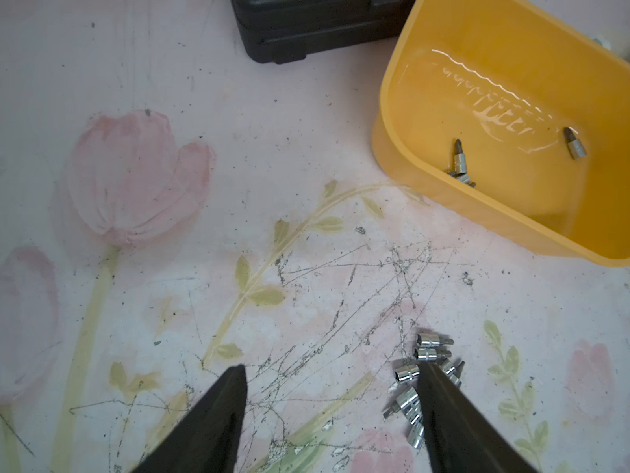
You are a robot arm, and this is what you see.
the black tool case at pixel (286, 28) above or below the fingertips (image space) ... Above
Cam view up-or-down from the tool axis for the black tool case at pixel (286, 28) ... Up
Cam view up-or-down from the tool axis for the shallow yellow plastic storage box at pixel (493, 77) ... Up
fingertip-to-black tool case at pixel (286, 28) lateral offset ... Left by 3.6 cm
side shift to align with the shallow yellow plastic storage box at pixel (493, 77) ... Right by 16.4 cm
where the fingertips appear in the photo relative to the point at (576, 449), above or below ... Above
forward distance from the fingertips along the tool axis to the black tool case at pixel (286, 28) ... 19.1 cm
